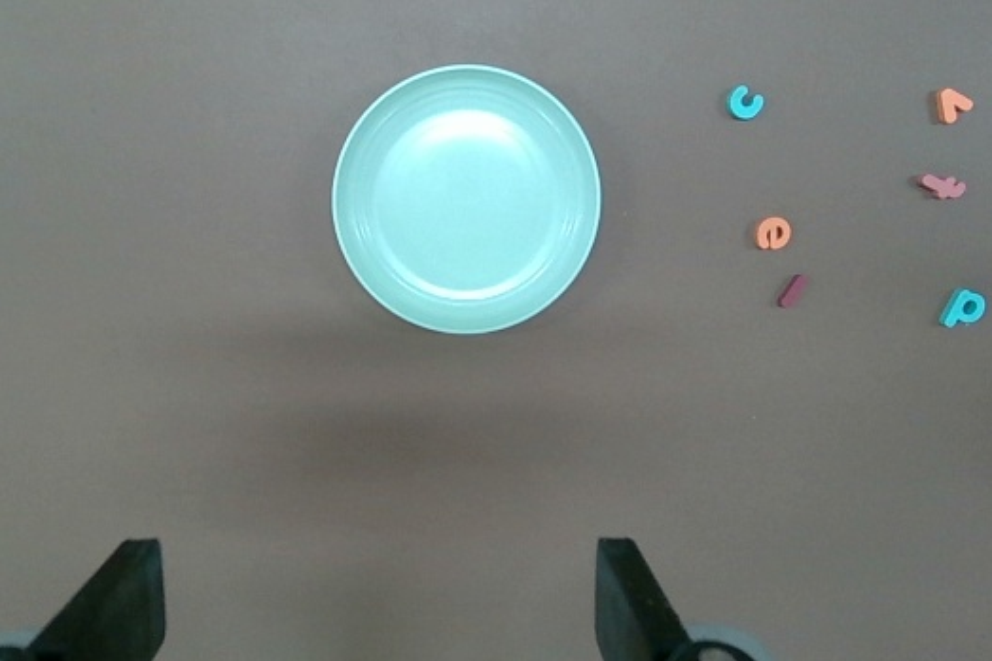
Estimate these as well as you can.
[request] The gripper needs to line up with the green plate at 466,178; what side-to-side move does that take?
[1] left 3.9 cm
[2] right 3.9 cm
[reply] [2]
[request] In this picture, how far from the camera is the green plate at 466,178?
[1] 85.9 cm
[2] 55.2 cm
[3] 35.5 cm
[4] 22.8 cm
[reply] [2]
